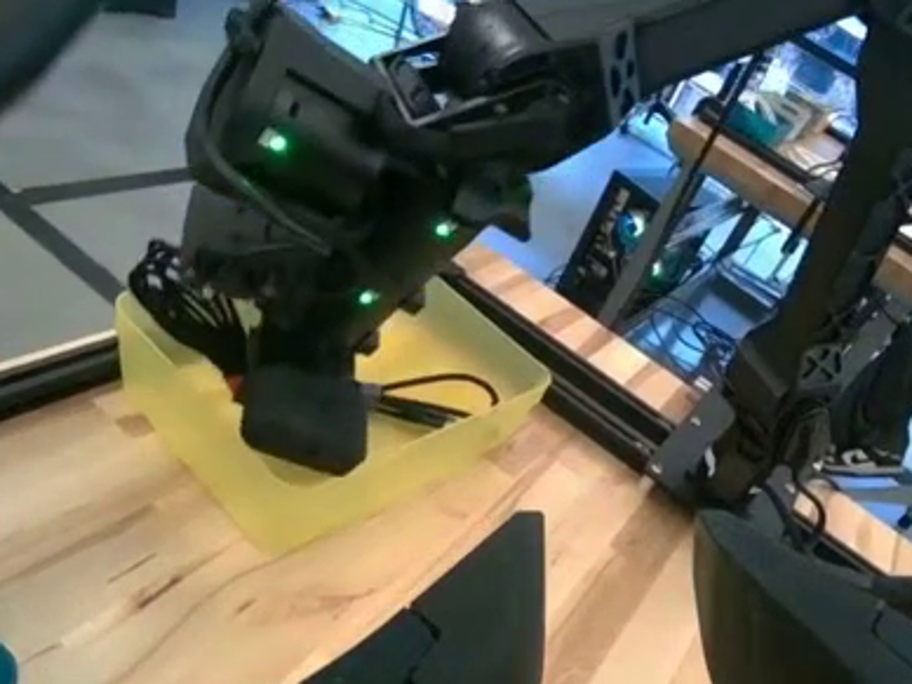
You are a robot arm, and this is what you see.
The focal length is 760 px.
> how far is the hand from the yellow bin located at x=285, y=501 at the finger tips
35.7 centimeters
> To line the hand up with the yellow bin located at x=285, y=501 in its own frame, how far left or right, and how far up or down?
left 16.2 centimeters and down 13.4 centimeters
